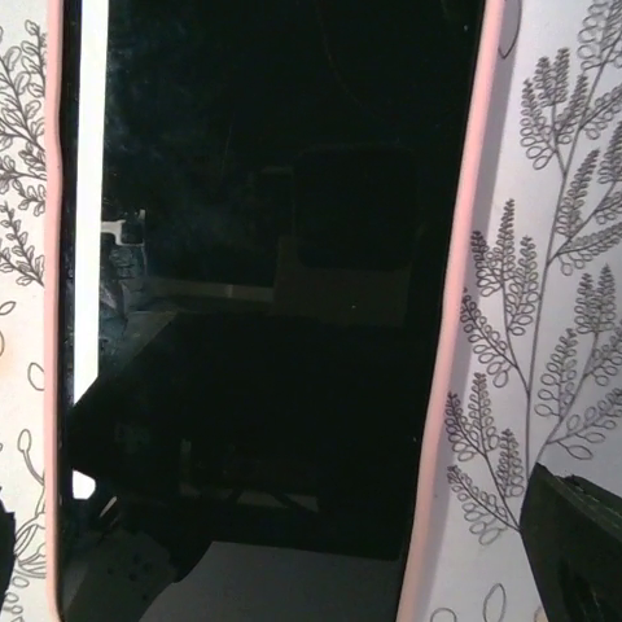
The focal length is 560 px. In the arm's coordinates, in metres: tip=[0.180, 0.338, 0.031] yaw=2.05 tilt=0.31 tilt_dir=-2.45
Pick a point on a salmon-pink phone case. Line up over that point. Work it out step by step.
Salmon-pink phone case: pixel (423, 556)
Going straight down, the gripper lands at: (286, 464)
Offset right in the image ≈ 0.029 m
Offset up in the image ≈ -0.021 m
Image right, in the arm's axes = (cos(yaw), sin(yaw)) = (cos(2.05), sin(2.05)) = (-0.461, 0.887)
Image up, in the arm's axes = (-sin(yaw), cos(yaw)) = (-0.887, -0.461)
Move = offset right × image right + offset up × image up = 0.029 × (-0.461, 0.887) + (-0.021) × (-0.887, -0.461) = (0.005, 0.035) m
Goal = tip + move = (0.180, 0.338) + (0.005, 0.035) = (0.185, 0.373) m
Length of the move = √(0.005² + 0.035²) = 0.035 m
Lined up before the move (within 0.02 m)? 0.035 ≥ 0.02, so no
